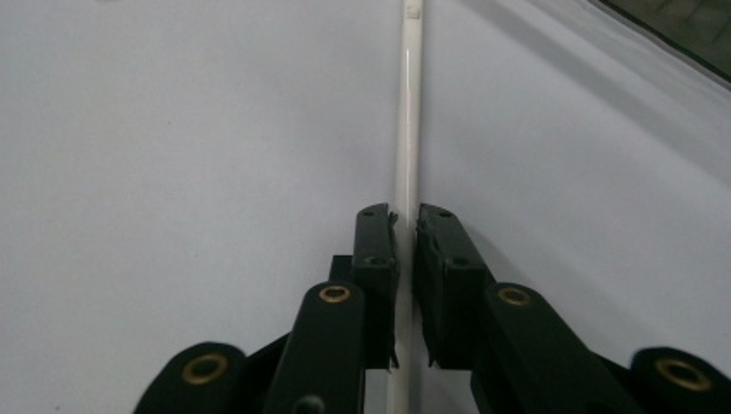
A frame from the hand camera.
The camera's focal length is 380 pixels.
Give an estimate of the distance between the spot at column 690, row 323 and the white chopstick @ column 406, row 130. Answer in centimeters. A string stretched from the spot at column 690, row 323 to the white chopstick @ column 406, row 130 would measure 9.6 cm.
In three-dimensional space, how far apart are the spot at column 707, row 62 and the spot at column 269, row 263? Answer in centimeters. The real-world distance between the spot at column 707, row 62 and the spot at column 269, row 263 is approximately 15.4 cm.
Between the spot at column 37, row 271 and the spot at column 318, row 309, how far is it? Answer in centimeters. The real-world distance between the spot at column 318, row 309 and the spot at column 37, row 271 is approximately 9.9 cm.
